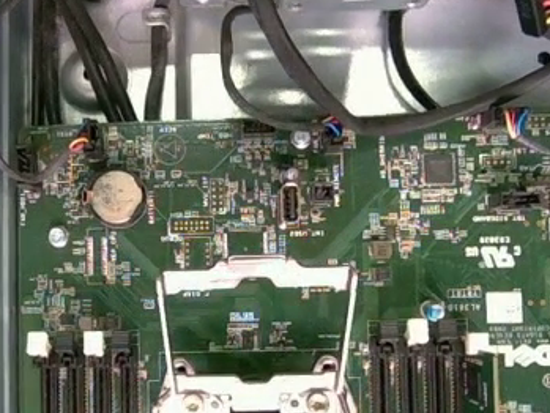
Estimate, in the real 3D scene, the distance from the point at (82,379) to the cpu cover at (256,275). I need it in cm.
My estimate is 7.6 centimeters.
If I'm looking through this camera, how far away is the cpu cover at (256,275)? I need it in cm.
I'd estimate 22.8 centimeters.
What's the depth of the point at (82,379) in this frame? I need it in cm.
Looks like 22.4 centimeters.
The point at (460,161) is how far from the point at (549,81)? I need it in cm.
Straight line: 5.3 centimeters.
At what distance from the camera does the point at (161,390) appear? I need it in cm.
22.6 centimeters or so.
At what distance from the camera does the point at (473,153) appear? I need it in cm.
Somewhere near 24.9 centimeters.
I'm wondering how far the point at (549,245) is from the point at (161,390). I need it in cm.
Just about 15.5 centimeters.
